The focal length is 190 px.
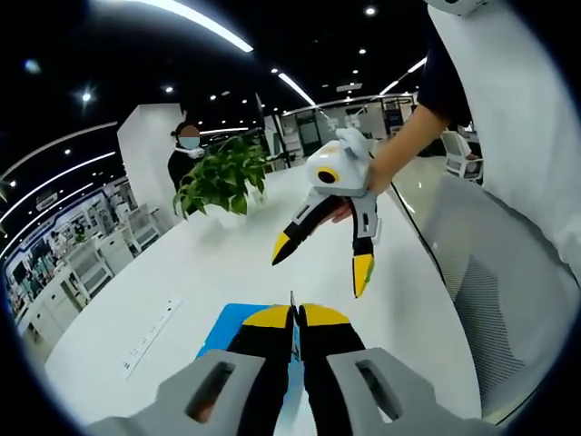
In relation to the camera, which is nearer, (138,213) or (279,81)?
(138,213)

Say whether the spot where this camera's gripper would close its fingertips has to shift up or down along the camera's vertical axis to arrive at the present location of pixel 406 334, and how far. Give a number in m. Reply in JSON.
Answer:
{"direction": "down", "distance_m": 0.106}

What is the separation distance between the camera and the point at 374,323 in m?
0.240

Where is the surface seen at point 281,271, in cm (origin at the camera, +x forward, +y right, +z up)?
(42.4, -2.9, -12.0)

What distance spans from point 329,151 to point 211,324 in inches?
14.25

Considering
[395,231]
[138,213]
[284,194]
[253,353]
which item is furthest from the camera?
[138,213]

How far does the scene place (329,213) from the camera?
277mm

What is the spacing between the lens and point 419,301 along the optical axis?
242 mm

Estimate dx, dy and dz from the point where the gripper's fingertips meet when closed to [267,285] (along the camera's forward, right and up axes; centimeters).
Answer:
(27.4, -6.2, -8.5)

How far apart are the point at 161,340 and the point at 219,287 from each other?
7.85 inches

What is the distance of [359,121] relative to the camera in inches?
200.05

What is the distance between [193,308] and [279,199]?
26.76 inches

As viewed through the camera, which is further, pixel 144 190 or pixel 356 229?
pixel 144 190

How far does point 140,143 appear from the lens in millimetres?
2217

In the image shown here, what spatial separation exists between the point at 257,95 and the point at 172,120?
90.37 inches

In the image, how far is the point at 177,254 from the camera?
63.9 centimetres

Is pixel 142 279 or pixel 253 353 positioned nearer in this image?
pixel 253 353

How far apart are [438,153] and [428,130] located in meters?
5.560

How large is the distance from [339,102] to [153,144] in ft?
16.855

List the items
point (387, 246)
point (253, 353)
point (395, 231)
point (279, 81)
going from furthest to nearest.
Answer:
point (279, 81)
point (395, 231)
point (387, 246)
point (253, 353)

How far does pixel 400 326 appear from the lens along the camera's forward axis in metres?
0.217

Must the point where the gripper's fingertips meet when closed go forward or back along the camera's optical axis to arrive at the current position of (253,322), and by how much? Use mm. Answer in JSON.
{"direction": "back", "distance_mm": 32}

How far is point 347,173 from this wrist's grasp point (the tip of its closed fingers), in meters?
0.159

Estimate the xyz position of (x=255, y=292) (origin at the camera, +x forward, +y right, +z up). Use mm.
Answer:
(375, -82, -156)

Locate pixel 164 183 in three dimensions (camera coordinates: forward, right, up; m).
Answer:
(2.560, -2.105, 0.559)

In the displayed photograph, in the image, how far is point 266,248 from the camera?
0.535 metres

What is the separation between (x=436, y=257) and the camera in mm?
337
